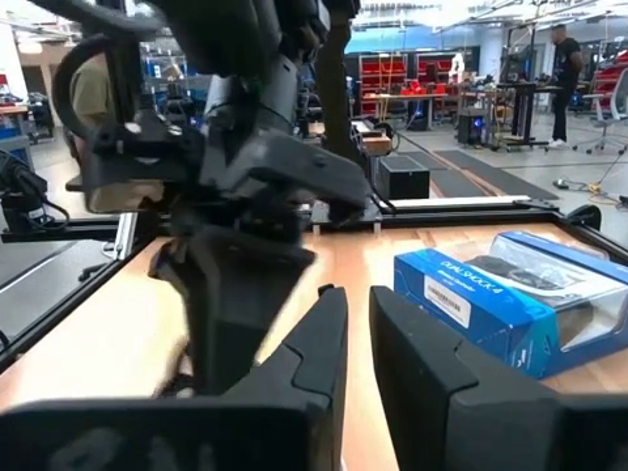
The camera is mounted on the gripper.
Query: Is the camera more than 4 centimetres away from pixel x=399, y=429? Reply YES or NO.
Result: YES.
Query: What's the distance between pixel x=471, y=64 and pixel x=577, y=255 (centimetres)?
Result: Around 586.7 centimetres.
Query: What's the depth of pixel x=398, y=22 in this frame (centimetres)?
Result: Around 536.6 centimetres.
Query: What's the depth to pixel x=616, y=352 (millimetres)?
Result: Around 394 millimetres.
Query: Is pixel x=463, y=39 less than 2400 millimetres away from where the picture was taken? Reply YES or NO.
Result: NO.
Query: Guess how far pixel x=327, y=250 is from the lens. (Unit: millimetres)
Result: Around 698 millimetres.
